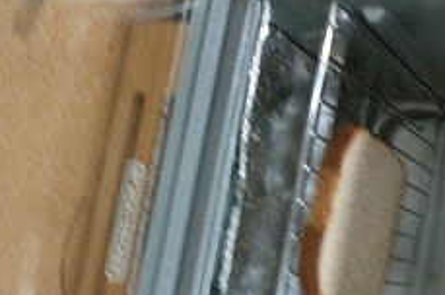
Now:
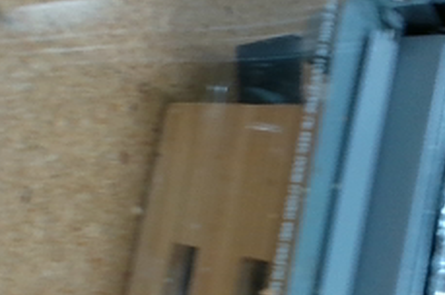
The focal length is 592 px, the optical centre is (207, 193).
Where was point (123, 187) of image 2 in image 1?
[110, 63]
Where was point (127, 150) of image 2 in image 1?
[112, 45]
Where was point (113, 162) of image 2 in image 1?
[106, 50]
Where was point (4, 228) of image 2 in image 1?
[56, 70]
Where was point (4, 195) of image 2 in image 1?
[56, 54]
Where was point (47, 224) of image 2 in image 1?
[74, 73]
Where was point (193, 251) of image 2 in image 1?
[144, 94]
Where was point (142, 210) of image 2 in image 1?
[120, 78]
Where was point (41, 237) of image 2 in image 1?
[72, 79]
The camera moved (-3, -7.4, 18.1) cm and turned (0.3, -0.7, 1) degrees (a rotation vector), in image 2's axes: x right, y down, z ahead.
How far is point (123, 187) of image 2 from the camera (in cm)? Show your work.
In image 1: (110, 63)
Lens distortion: small
Without the rotation = (110, 63) rotated by (-0.3, 0.7, -1) degrees = (115, 68)
Disparity in y = 68 - 187 = -119 px
Pixels from centre = 68 - 193 = -125 px
Depth = (focal length * move down - pixels from centre * move ahead) / disparity = (592 * (-7.4) - (-125) * 18.1) / (-119) = (-4380.8 - (-2262.5)) / (-119) = -2118.3 / (-119) = 17.8 cm
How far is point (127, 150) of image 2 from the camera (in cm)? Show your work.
In image 1: (112, 45)
Lens distortion: small
Without the rotation = (112, 45) rotated by (-0.3, 0.7, -1) degrees = (117, 50)
Disparity in y = 50 - 150 = -100 px
Pixels from centre = 50 - 193 = -143 px
Depth = (focal length * move down - pixels from centre * move ahead) / disparity = (592 * (-7.4) - (-143) * 18.1) / (-100) = (-4380.8 - (-2588.3)) / (-100) = -1792.5 / (-100) = 17.9 cm
